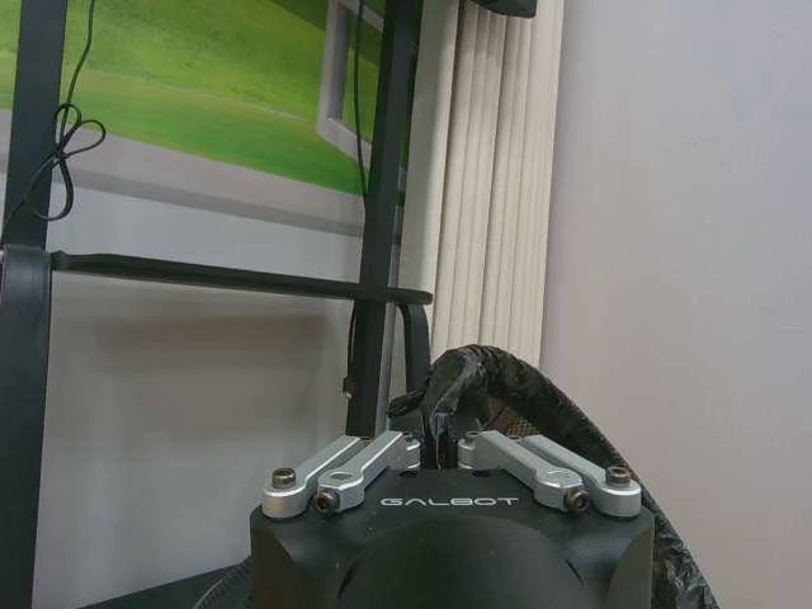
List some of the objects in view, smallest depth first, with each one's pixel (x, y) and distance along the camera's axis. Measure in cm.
black metal rack: [27, 268]; 49.5 cm
green wall picture: [235, 81]; 84.6 cm
beige curtain: [477, 209]; 102.3 cm

